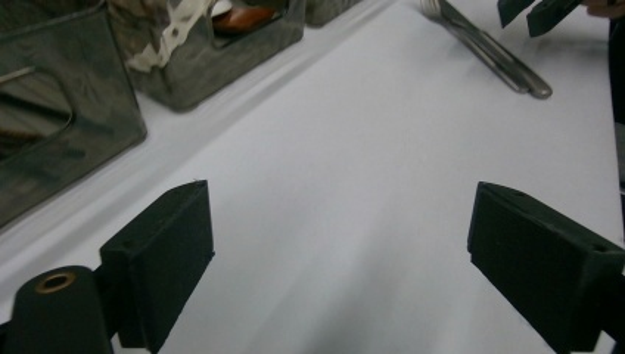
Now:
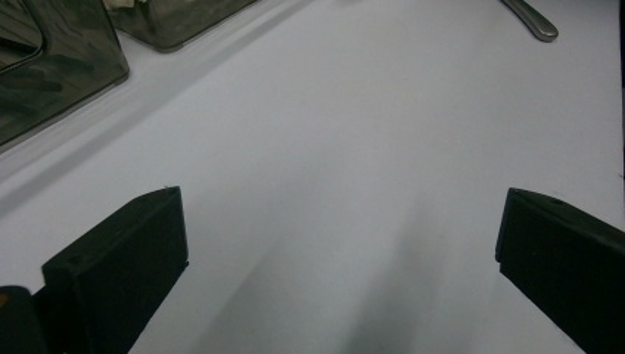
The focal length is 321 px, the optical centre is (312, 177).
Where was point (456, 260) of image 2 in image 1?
[465, 329]
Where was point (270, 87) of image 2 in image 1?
[281, 147]
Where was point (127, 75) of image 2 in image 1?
[145, 137]
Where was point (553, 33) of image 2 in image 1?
[547, 91]
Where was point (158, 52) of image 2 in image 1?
[174, 112]
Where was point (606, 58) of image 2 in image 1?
[599, 115]
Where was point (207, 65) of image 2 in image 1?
[220, 125]
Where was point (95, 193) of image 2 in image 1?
hidden
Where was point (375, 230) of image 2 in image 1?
[385, 298]
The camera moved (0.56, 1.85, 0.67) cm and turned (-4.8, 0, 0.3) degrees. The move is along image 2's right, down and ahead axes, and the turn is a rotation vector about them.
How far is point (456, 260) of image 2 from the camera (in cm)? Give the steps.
Match in image 1: (465, 329)
Lens distortion: small
Corrected for the turn = (465, 329) rotated by (4.8, 0, -0.3) degrees = (460, 297)
Parallax in y = 297 - 260 = 37 px
Pixels from centre = 297 - 177 = 120 px
Depth = (focal length * move down - pixels from centre * move ahead) / parallax = (321 * 1.85 - 120 * 0.67) / 37 = (593.85 - 80.4) / 37 = 513.45 / 37 = 13.9 cm
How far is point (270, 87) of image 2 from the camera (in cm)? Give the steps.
Match in image 1: (281, 147)
Lens distortion: small
Corrected for the turn = (281, 147) rotated by (4.8, 0, -0.3) degrees = (280, 120)
Parallax in y = 120 - 87 = 33 px
Pixels from centre = 120 - 177 = -57 px
Depth = (focal length * move down - pixels from centre * move ahead) / parallax = (321 * 1.85 - (-57) * 0.67) / 33 = (593.85 - (-38.19)) / 33 = 632.04 / 33 = 19.2 cm
